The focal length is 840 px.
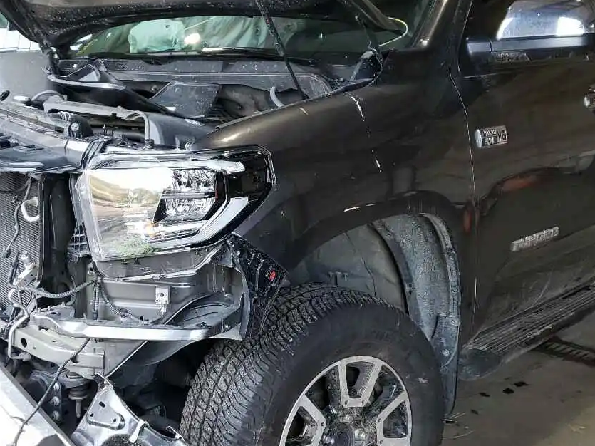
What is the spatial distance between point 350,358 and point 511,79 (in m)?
1.07

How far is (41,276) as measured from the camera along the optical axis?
2.04 meters

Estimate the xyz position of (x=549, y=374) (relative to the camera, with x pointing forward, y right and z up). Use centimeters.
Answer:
(379, 112, -67)

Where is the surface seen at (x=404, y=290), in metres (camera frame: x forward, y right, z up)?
(2.53, 0.32, -0.20)

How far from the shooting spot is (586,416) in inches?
134

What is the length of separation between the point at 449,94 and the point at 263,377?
3.27ft

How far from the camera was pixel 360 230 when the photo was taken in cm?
236

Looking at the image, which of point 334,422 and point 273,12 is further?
point 273,12

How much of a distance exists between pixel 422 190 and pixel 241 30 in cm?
96

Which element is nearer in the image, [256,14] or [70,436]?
[70,436]

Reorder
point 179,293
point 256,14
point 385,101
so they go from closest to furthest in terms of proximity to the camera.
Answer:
point 179,293 < point 385,101 < point 256,14

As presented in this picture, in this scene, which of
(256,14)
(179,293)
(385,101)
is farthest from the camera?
(256,14)

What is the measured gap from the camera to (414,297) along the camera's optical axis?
8.25ft

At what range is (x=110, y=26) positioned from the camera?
3.04 metres

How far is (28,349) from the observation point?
6.40ft

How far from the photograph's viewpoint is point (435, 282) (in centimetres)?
250

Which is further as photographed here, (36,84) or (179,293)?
(36,84)

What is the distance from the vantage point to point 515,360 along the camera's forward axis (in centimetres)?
390

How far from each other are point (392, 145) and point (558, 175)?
2.78 ft

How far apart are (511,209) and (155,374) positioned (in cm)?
118

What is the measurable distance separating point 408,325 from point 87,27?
1673 millimetres

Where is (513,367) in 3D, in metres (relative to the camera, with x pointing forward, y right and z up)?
(3.83, 0.97, -0.65)

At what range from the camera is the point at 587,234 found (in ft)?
9.98
